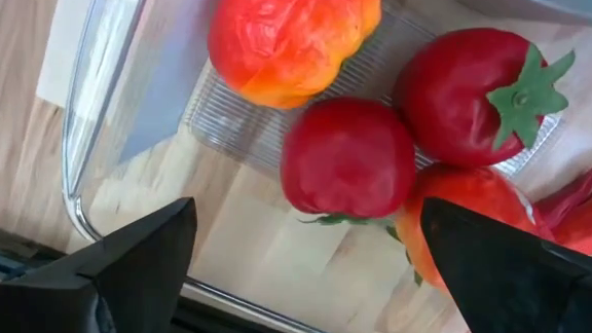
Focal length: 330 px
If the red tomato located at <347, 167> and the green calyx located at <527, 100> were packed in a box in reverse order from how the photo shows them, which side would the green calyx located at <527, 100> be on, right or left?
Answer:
Left
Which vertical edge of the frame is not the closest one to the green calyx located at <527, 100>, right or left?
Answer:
Left
